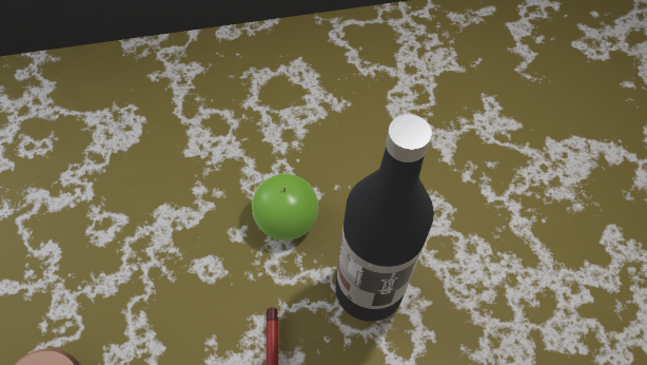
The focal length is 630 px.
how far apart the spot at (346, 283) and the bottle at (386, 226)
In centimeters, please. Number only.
13.9
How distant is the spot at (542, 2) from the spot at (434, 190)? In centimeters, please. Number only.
37.1
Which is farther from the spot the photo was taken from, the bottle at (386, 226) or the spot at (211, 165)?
spot at (211, 165)
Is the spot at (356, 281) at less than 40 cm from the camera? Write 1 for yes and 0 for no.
0
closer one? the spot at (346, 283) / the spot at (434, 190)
spot at (346, 283)
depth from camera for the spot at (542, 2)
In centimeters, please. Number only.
94.7
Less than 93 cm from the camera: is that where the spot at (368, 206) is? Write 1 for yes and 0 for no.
1
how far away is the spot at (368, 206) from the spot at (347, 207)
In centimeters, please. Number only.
3.4
